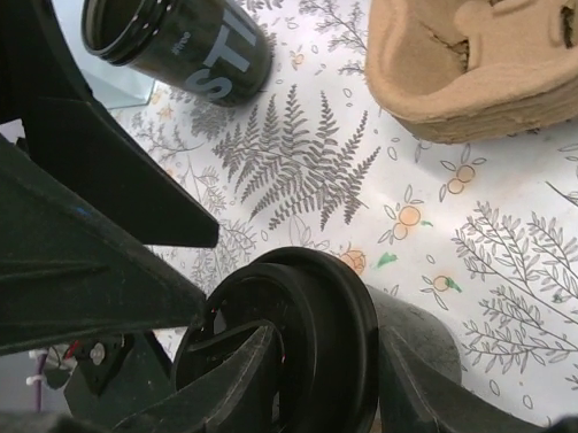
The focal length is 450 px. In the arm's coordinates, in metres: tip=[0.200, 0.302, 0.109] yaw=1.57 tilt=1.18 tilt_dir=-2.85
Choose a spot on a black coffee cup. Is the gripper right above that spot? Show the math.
Black coffee cup: pixel (202, 46)
Spot straight below the gripper: (328, 338)
Gap right in the picture ≈ -0.122 m
Gap up in the picture ≈ 0.193 m
Picture right, in the arm's axes = (cos(yaw), sin(yaw)) = (cos(1.57), sin(1.57)) = (0.001, 1.000)
Picture up, in the arm's axes = (-sin(yaw), cos(yaw)) = (-1.000, 0.001)
Move = gap right · picture right + gap up · picture up = -0.122 · (0.001, 1.000) + 0.193 · (-1.000, 0.001) = (-0.193, -0.122) m
Goal = tip + move = (0.200, 0.302) + (-0.193, -0.122) = (0.007, 0.180) m
Distance to move = √((-0.193)² + (-0.122)²) = 0.228 m
Lined up (within 0.02 m)? 0.228 ≥ 0.02, so no
